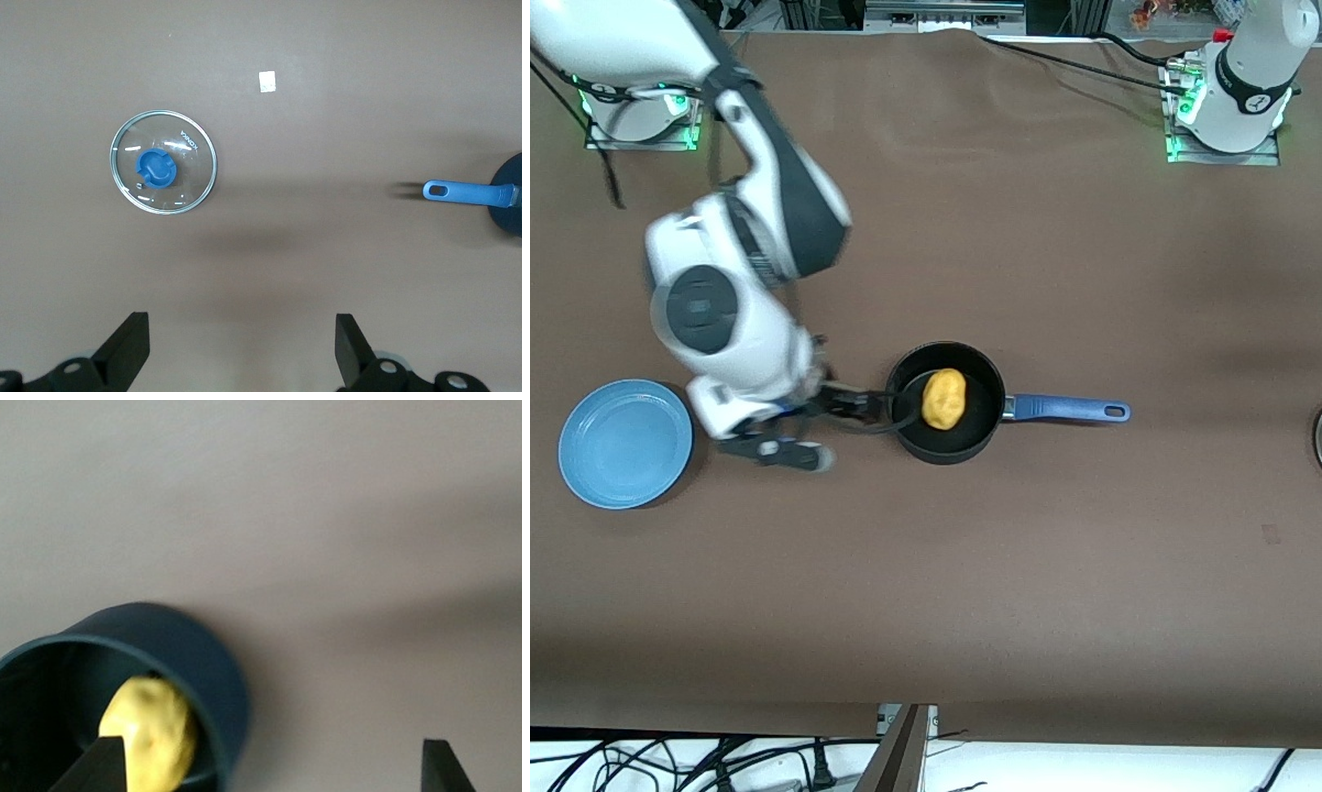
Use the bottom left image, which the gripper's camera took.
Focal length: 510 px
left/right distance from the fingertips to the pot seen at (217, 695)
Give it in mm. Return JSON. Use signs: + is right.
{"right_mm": -48}
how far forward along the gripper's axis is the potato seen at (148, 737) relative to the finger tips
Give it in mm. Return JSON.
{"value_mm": 163}
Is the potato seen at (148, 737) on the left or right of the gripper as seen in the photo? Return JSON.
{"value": "left"}
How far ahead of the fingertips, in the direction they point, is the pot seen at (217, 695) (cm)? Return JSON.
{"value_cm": 15.8}
